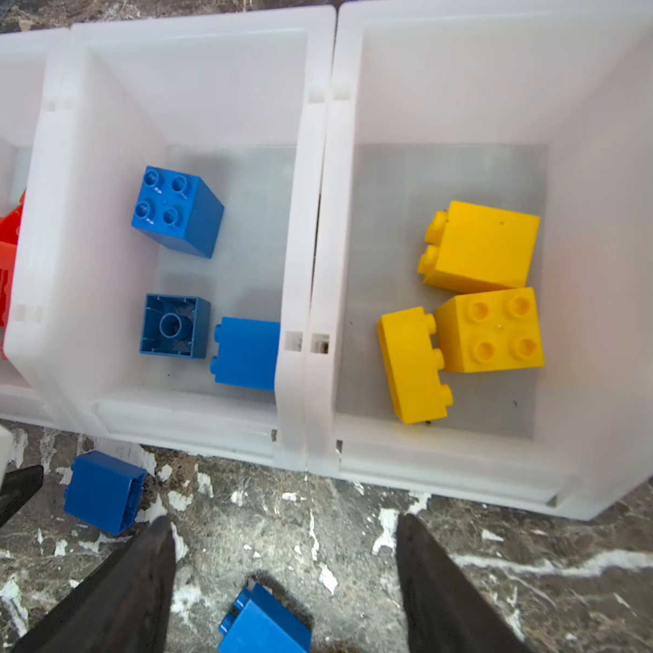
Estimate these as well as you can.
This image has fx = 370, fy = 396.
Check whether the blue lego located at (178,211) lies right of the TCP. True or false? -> false
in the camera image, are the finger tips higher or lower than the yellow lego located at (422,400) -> In the camera image, the finger tips appear lower than the yellow lego located at (422,400).
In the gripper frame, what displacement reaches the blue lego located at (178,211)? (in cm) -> It's 5.1 cm left, 5.3 cm up and 12.9 cm forward.
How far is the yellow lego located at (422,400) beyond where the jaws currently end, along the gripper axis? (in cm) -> Around 7.2 cm forward.
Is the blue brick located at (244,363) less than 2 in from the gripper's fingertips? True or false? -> false
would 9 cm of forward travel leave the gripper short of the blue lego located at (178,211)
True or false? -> true
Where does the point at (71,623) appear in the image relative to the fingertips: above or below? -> In the image, the point at (71,623) is below the fingertips.
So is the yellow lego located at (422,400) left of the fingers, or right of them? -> I'm going with right.
